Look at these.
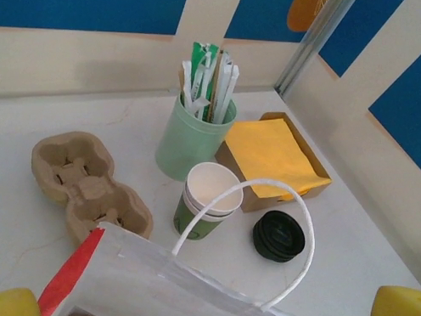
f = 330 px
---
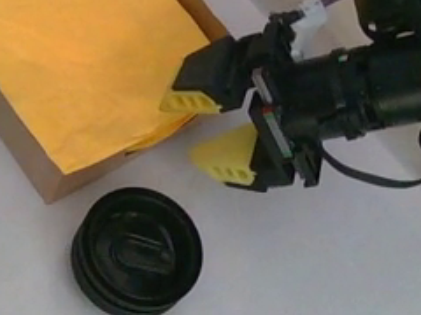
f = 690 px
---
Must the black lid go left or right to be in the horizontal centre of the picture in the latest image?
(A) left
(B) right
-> B
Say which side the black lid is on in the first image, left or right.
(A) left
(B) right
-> B
